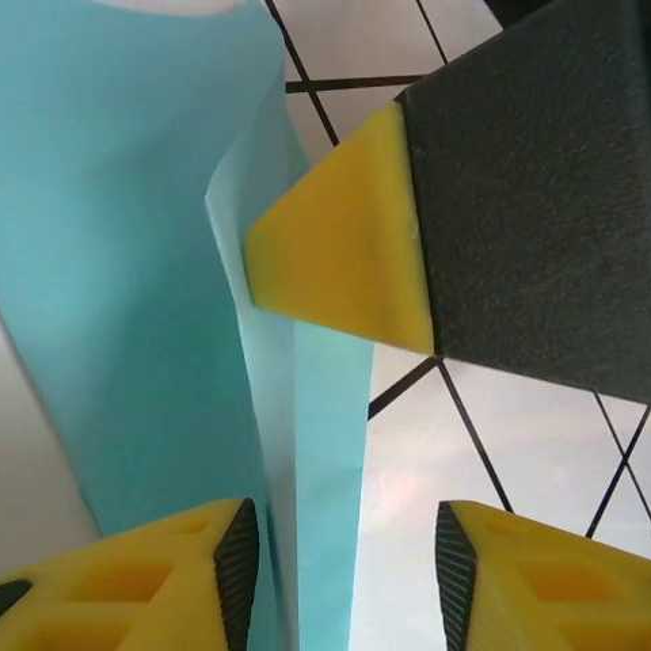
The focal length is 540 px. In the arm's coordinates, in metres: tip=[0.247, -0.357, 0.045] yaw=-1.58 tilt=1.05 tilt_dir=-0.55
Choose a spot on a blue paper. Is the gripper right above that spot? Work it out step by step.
Blue paper: at (77, 121)
Where the gripper would land: (235, 528)
Offset right in the image ≈ -0.049 m
Offset up in the image ≈ 0.085 m
Image right, in the arm's axes = (cos(yaw), sin(yaw)) = (cos(-1.58), sin(-1.58)) = (-0.009, -1.000)
Image up, in the arm's axes = (-sin(yaw), cos(yaw)) = (1.000, -0.009)
Move = offset right · image right + offset up · image up = -0.049 · (-0.009, -1.000) + 0.085 · (1.000, -0.009) = (0.085, 0.048) m
Target = tip + move = (0.247, -0.357) + (0.085, 0.048) = (0.332, -0.309) m
Distance to move = √(0.085² + 0.048²) = 0.098 m
Lined up (within 0.02 m)? 0.098 ≥ 0.02, so no
